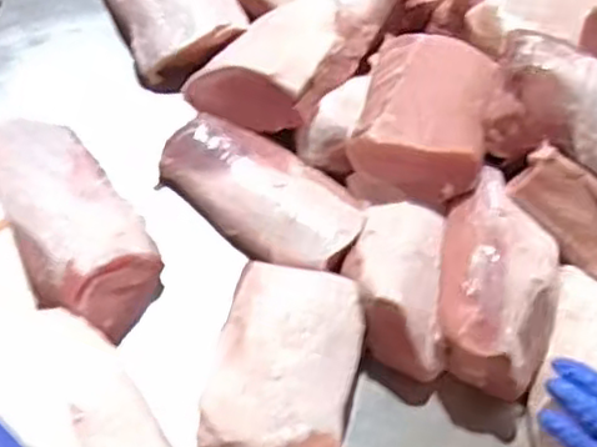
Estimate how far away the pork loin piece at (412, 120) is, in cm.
71.6
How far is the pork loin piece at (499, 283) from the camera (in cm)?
64.6
